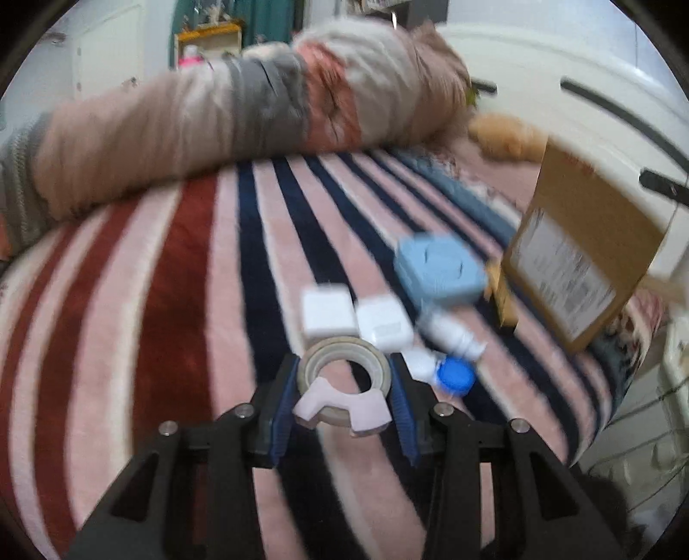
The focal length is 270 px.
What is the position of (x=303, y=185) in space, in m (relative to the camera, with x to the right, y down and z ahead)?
(-0.068, -0.175, 0.409)

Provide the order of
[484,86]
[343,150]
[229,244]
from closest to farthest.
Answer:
[229,244] < [343,150] < [484,86]

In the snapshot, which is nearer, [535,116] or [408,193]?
[408,193]

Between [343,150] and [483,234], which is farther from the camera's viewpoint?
[343,150]

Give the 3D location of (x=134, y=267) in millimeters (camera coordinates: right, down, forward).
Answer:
(-250, -29, 239)

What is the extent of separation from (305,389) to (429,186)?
458 millimetres

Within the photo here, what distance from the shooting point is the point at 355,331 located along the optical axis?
0.639 feet

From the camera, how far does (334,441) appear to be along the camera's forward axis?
151mm

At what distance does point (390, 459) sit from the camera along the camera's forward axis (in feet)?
0.471

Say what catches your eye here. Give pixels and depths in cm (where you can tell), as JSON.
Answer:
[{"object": "striped blanket", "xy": [172, 302], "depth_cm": 21.4}, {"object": "white bottle", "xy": [450, 333], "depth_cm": 19.3}, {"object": "light blue square case", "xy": [439, 269], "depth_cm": 24.2}, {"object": "blue-capped bottle", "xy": [452, 376], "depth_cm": 17.8}, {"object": "cardboard box", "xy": [577, 241]}]

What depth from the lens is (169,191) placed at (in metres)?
0.379

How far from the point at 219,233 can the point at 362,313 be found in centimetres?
21.2

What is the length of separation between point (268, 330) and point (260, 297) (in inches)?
1.54

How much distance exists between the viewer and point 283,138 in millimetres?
452

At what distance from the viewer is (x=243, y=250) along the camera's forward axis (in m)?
0.278

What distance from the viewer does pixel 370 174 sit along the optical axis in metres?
0.468

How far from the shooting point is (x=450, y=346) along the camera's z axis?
0.620 feet

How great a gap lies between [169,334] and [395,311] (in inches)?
7.61
